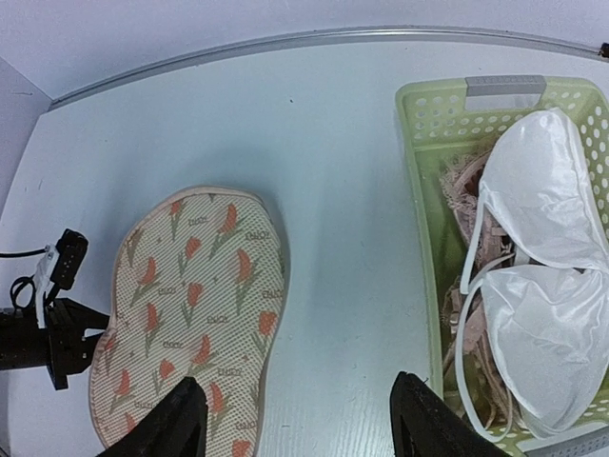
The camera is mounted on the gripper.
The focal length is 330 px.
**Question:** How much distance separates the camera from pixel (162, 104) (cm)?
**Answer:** 43.2 centimetres

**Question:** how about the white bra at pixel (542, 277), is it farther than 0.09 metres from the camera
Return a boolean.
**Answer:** true

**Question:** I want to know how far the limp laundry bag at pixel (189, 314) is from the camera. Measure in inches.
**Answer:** 11.1 inches

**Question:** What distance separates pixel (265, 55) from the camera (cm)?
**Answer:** 40.7 centimetres

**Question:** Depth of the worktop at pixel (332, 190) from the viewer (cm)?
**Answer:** 31.6 centimetres

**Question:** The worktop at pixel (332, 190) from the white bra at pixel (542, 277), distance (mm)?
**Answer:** 204 millimetres

